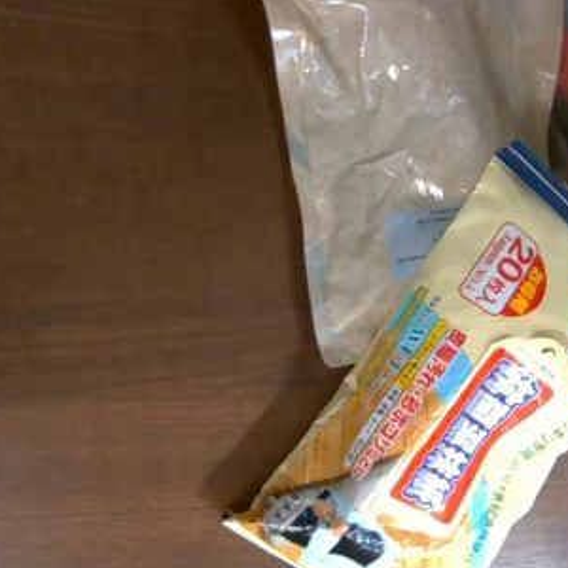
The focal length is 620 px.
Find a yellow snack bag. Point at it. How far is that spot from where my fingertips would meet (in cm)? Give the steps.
Where the fingertips would meet: pixel (289, 555), depth ≈ 9.5 cm
Yellow snack bag: pixel (506, 356), depth ≈ 27.4 cm
Forward = object depth − fingertip depth = 27.4 − 9.5 = 17.9 cm
Right of the fingertips ≈ 9.5 cm
Down from the fingertips ≈ -2.5 cm
Straight-line distance = √(forward² + right² + down²) = √(17.9² + 9.5² + (-2.5)²) = 20.4 cm
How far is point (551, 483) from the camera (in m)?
0.343
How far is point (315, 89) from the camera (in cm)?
28.9
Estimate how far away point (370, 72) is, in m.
0.286
